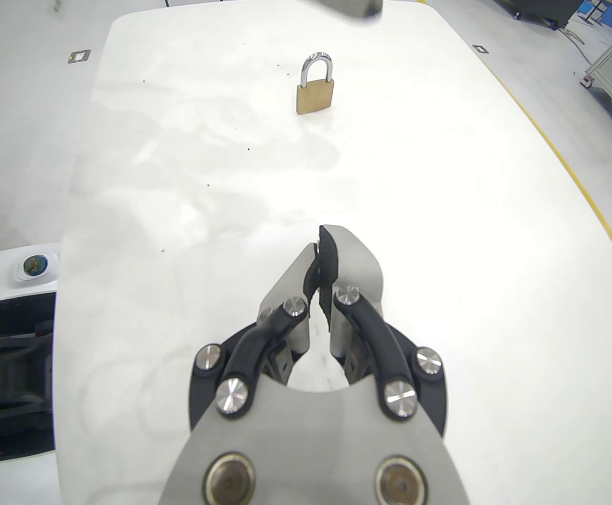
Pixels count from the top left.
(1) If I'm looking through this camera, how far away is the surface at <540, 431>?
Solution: 16.3 cm.
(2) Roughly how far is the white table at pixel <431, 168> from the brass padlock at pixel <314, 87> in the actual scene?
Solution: 16.2 cm.
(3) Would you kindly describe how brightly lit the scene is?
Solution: Brightly lit
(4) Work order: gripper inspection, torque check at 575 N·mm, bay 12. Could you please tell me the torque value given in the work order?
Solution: 575 N·mm
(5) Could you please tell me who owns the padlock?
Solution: I'm sorry, but the photo can't show who owns the padlock.
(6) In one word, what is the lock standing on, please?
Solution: Table
